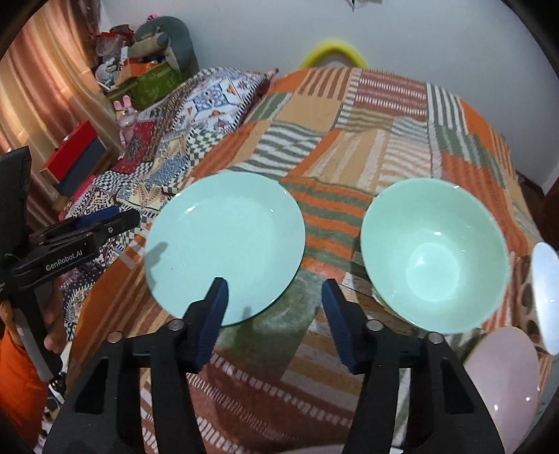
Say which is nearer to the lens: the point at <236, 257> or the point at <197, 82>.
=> the point at <236, 257>
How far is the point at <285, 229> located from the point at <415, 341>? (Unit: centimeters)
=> 16.7 cm
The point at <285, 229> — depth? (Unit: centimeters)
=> 21.8 cm
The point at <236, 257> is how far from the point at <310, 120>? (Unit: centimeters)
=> 32.9 cm
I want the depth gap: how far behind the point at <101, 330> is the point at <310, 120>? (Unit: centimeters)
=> 19.6 cm
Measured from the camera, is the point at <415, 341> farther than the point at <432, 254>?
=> no
